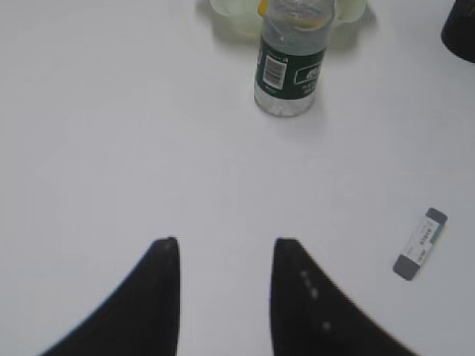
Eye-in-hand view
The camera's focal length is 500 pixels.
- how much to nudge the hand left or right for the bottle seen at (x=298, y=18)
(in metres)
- Right: 0.063m.
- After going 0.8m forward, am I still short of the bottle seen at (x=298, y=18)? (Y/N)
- N.
